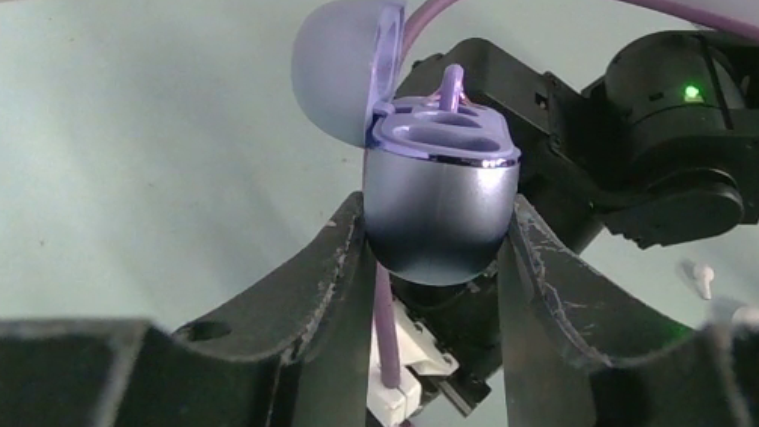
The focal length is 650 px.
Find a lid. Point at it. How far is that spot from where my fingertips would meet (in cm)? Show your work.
Where the fingertips would meet: pixel (442, 209), depth ≈ 14.9 cm
Lid: pixel (344, 64), depth ≈ 10.9 cm
Ahead = object depth - fingertip depth = 10.9 - 14.9 = -4.0 cm
Right of the fingertips ≈ -1.6 cm
Down from the fingertips ≈ -2.9 cm
Total distance = sqrt(ahead^2 + right^2 + down^2) = sqrt((-4.0)^2 + (-1.6)^2 + (-2.9)^2) = 5.2 cm
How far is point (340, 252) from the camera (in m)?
0.103
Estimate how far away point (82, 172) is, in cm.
44.3
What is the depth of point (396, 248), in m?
0.109
